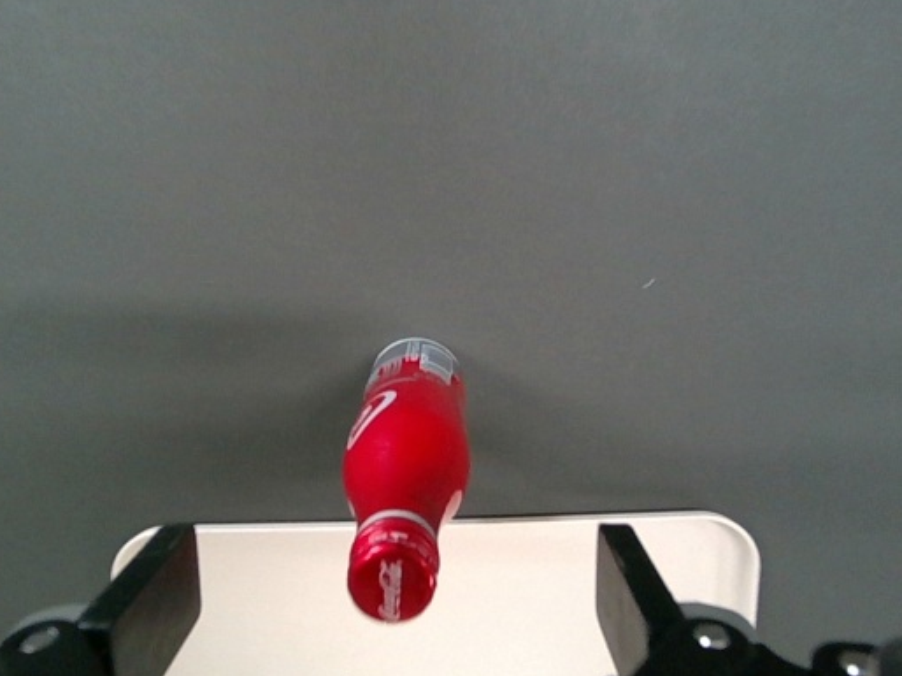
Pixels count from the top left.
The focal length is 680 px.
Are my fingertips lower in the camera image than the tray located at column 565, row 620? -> No.
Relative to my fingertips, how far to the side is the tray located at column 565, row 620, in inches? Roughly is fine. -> 3in right to line up with the tray located at column 565, row 620.
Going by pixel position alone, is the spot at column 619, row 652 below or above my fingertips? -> In the 2D image, the spot at column 619, row 652 is below the fingertips.
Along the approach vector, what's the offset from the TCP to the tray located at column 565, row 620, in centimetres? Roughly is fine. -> Still 23cm.
